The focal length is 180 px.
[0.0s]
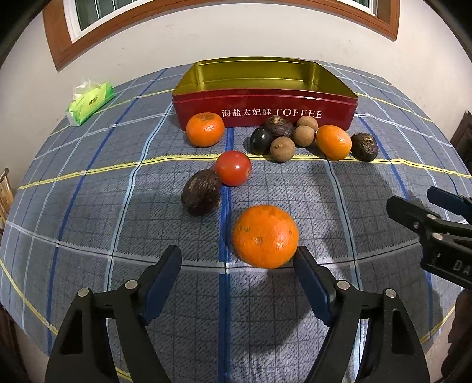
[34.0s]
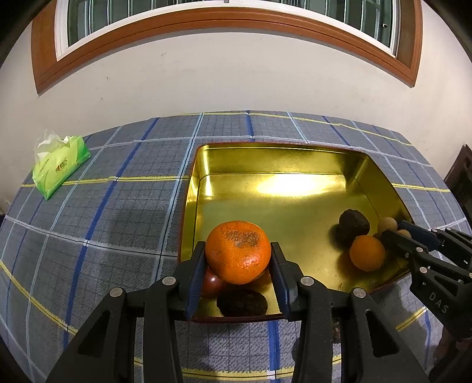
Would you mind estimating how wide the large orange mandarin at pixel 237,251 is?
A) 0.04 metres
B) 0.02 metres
A) 0.04 metres
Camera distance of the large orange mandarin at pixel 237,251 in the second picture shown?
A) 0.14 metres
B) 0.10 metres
B) 0.10 metres
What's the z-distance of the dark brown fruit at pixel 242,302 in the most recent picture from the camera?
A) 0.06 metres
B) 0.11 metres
B) 0.11 metres
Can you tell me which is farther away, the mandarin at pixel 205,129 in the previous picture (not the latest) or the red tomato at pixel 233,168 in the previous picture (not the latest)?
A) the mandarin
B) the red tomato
A) the mandarin
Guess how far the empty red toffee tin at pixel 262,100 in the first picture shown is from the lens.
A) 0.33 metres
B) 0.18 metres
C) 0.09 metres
B) 0.18 metres
